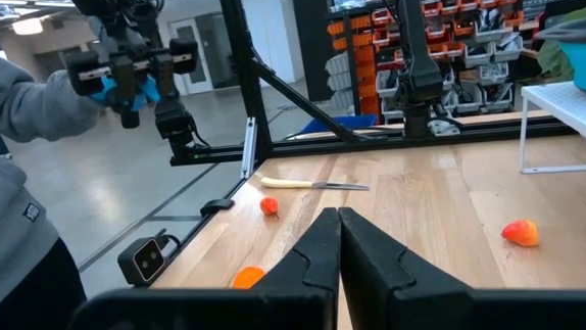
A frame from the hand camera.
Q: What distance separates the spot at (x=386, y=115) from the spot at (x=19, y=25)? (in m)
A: Roughly 5.184 m
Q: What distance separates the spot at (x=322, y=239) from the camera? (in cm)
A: Roughly 7.9 cm
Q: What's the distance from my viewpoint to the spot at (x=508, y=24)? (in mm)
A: Roughly 1949 mm
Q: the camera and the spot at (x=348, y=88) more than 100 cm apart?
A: Yes
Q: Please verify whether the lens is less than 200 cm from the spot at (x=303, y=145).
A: Yes
